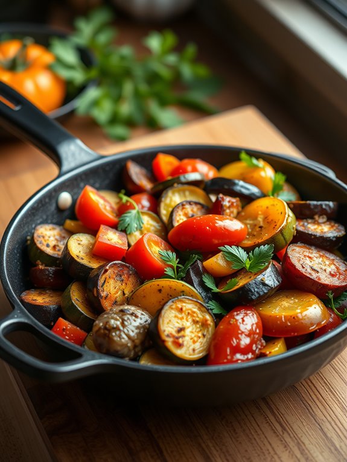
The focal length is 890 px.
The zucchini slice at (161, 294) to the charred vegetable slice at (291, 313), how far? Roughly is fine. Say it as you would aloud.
Nine centimetres
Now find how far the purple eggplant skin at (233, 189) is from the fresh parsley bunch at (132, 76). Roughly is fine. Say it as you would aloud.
Forty-one centimetres
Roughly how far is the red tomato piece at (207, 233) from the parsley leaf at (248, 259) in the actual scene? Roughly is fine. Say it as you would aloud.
Four centimetres
